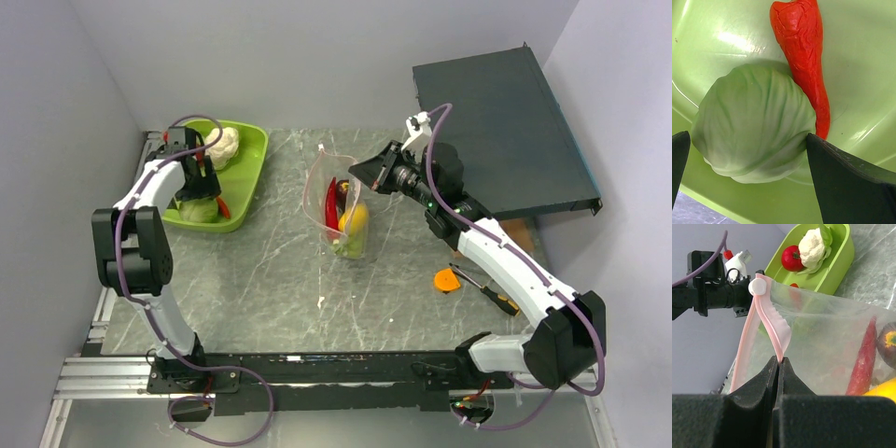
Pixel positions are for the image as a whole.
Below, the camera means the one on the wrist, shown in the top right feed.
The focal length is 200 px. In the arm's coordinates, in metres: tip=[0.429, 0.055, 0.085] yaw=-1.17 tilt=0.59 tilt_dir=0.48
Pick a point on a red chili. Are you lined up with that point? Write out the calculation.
Red chili: pixel (803, 61)
Spot straight below the gripper: (747, 136)
Offset right in the picture: about 0.041 m
Offset up in the picture: about 0.054 m
Picture right, in the arm's axes = (cos(yaw), sin(yaw)) = (cos(-1.17), sin(-1.17)) = (0.390, -0.921)
Picture up, in the arm's axes = (-sin(yaw), cos(yaw)) = (0.921, 0.390)
Move = offset right * picture right + offset up * picture up = 0.041 * (0.390, -0.921) + 0.054 * (0.921, 0.390) = (0.066, -0.017) m
Target = tip + move = (0.429, 0.055) + (0.066, -0.017) = (0.495, 0.038) m
Distance to move = sqrt(0.066^2 + (-0.017)^2) = 0.068 m
Lined up (within 0.02 m)? 0.068 >= 0.02, so no
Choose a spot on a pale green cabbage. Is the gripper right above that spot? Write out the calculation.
Pale green cabbage: pixel (754, 128)
Spot straight below the gripper: (747, 136)
Offset right in the picture: about 0.006 m
Offset up in the picture: about 0.012 m
Picture right, in the arm's axes = (cos(yaw), sin(yaw)) = (cos(-1.17), sin(-1.17)) = (0.390, -0.921)
Picture up, in the arm's axes = (-sin(yaw), cos(yaw)) = (0.921, 0.390)
Move = offset right * picture right + offset up * picture up = 0.006 * (0.390, -0.921) + 0.012 * (0.921, 0.390) = (0.013, -0.001) m
Target = tip + move = (0.429, 0.055) + (0.013, -0.001) = (0.442, 0.054) m
Distance to move = sqrt(0.013^2 + (-0.001)^2) = 0.013 m
Lined up (within 0.02 m)? 0.013 < 0.02, so yes
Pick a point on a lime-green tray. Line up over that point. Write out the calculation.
Lime-green tray: pixel (885, 70)
Spot straight below the gripper: (747, 136)
Offset right in the picture: about 0.124 m
Offset up in the picture: about 0.045 m
Picture right, in the arm's axes = (cos(yaw), sin(yaw)) = (cos(-1.17), sin(-1.17)) = (0.390, -0.921)
Picture up, in the arm's axes = (-sin(yaw), cos(yaw)) = (0.921, 0.390)
Move = offset right * picture right + offset up * picture up = 0.124 * (0.390, -0.921) + 0.045 * (0.921, 0.390) = (0.090, -0.097) m
Target = tip + move = (0.429, 0.055) + (0.090, -0.097) = (0.519, -0.042) m
Distance to move = sqrt(0.090^2 + (-0.097)^2) = 0.132 m
Lined up before moving (within 0.02 m)? 0.132 >= 0.02, so no
